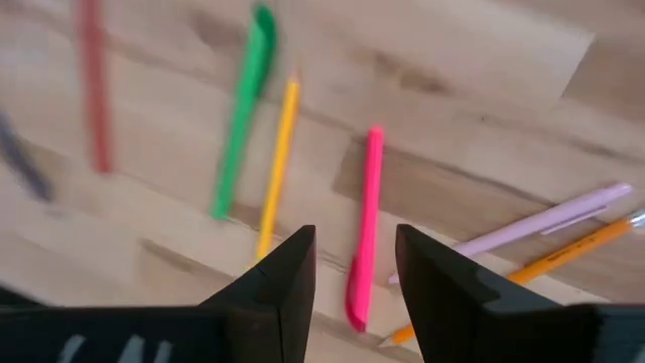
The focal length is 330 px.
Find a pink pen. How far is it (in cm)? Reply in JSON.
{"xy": [361, 271], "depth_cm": 21.7}
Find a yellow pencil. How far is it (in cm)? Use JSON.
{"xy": [292, 92], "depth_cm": 19.8}
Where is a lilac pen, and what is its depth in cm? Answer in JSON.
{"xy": [583, 207], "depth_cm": 18.9}
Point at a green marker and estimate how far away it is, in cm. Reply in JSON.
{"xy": [260, 45], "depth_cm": 18.9}
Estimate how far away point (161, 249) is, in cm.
24.1
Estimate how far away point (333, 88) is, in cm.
19.8
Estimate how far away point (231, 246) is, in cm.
23.2
